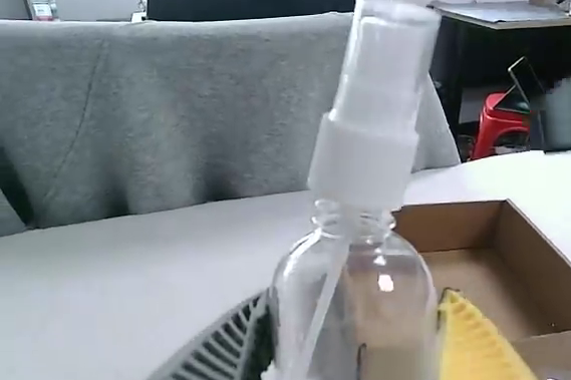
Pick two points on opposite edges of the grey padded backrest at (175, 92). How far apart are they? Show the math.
True size ~ 18.7 cm
Opposite edges: (174, 23), (178, 206)
Apparent size = sqrt((178 - 174)**2 + (206 - 23)**2) = 183 px
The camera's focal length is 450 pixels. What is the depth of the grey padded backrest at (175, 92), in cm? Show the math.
Distance = focal length * true size / apparent size = 450 * 18.7 / 183 = 46.0 cm
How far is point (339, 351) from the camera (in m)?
0.10
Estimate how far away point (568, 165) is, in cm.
55.4
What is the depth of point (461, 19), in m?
1.78
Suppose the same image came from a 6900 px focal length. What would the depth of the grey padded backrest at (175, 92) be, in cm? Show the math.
Distance = focal length * true size / apparent size = 6900 * 18.7 / 183 = 705.1 cm
